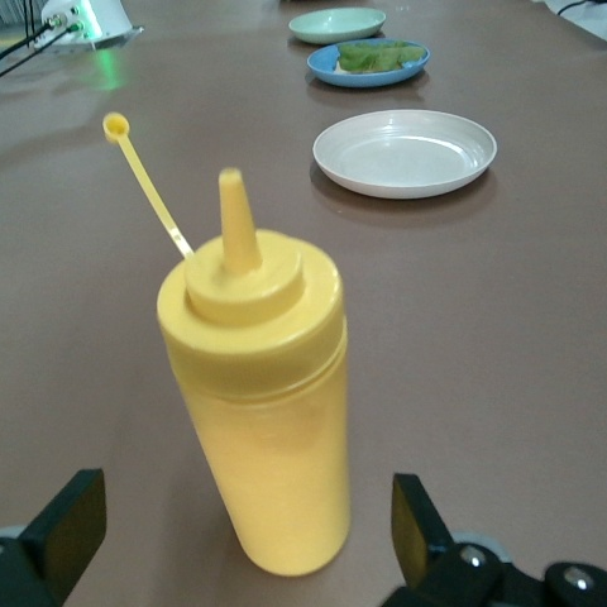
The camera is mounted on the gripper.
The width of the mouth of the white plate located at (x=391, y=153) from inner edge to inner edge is 18.7 cm.
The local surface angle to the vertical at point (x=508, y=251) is 90°.
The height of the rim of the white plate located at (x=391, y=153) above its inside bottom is 1.9 cm.
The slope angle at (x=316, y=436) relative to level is 89°.
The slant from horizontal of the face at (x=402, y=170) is 1°.
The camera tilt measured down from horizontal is 42°.
